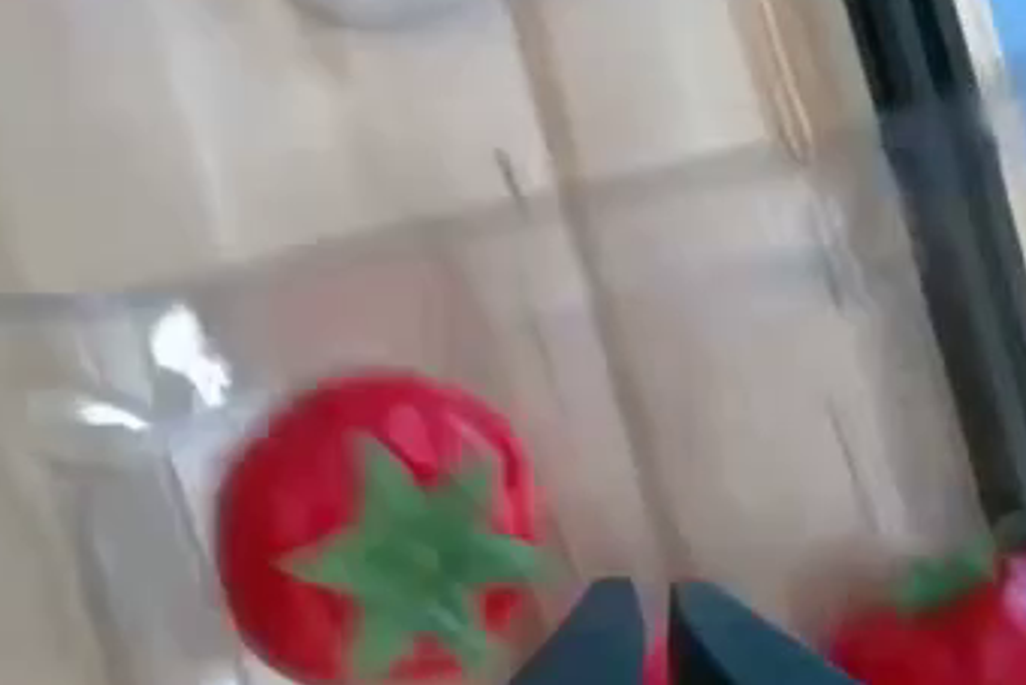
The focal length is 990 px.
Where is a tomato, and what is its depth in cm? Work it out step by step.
Position in the image: (372, 499)
Edges: (215, 529), (532, 529)
Size in pixels = 532 - 215 = 317 px
Actual size: about 6.2 cm
Depth = focal length * actual size / size in pixels = 990 * 6.2 / 317 = 19.4 cm
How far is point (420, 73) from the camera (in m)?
0.257
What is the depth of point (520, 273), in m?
0.259
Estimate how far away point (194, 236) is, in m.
0.245
